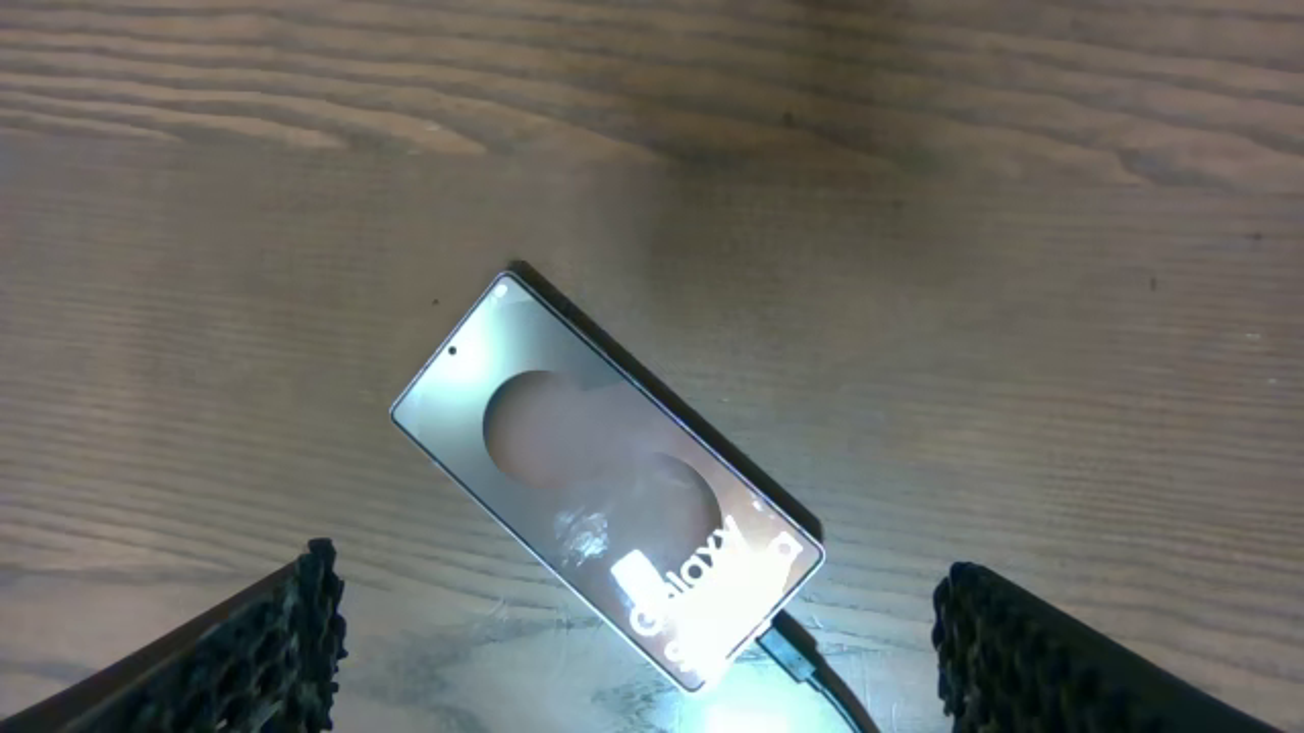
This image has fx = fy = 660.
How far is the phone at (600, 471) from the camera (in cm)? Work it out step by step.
Actual span ≈ 16.2 cm
Opposite edges: (448, 336), (767, 621)
Apparent span = √((767 − 448)² + (621 − 336)²) = 428 px
Depth = focal length × actual span ÷ apparent span = 660 × 16.2 ÷ 428 = 25.0 cm
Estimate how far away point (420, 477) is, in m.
0.27
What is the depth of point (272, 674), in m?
0.08
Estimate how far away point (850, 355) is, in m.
0.25
